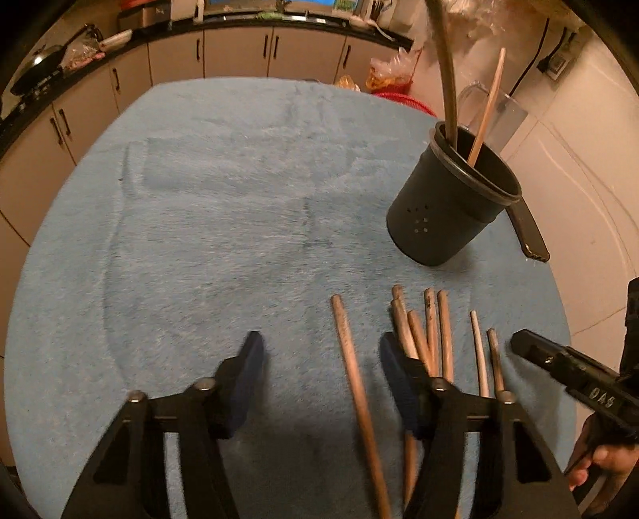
* **depth of the blue cloth @ (239,223):** 17.8 cm.
* **the spot at pixel (215,172) distance to camera:** 19.7 cm.
* **closer one (the spot at pixel (135,221), the spot at pixel (173,426)):** The spot at pixel (173,426).
* **the spot at pixel (409,296) depth from viewpoint:** 18.0 cm.
